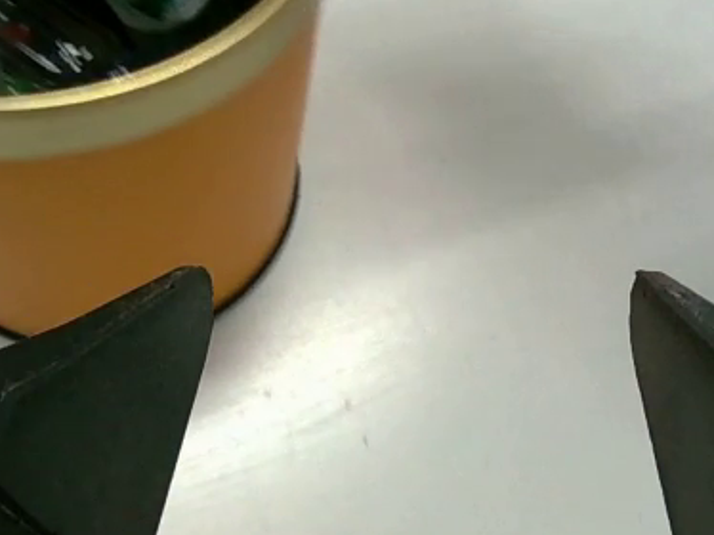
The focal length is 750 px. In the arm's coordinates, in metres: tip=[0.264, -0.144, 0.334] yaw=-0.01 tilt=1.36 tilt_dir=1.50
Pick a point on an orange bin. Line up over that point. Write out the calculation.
Orange bin: at (44, 203)
Where the gripper would land: (278, 478)
Offset right in the image ≈ -0.103 m
Offset up in the image ≈ 0.060 m
Image right, in the arm's axes = (cos(yaw), sin(yaw)) = (cos(-0.01), sin(-0.01)) = (1.000, -0.010)
Image up, in the arm's axes = (-sin(yaw), cos(yaw)) = (0.010, 1.000)
Move = offset right × image right + offset up × image up = -0.103 × (1.000, -0.010) + 0.060 × (0.010, 1.000) = (-0.102, 0.061) m
New position = tip + move = (0.264, -0.144) + (-0.102, 0.061) = (0.162, -0.083) m
Distance to move = √((-0.102)² + 0.061²) = 0.119 m
Lined up already (within 0.02 m)? 0.119 ≥ 0.02, so no
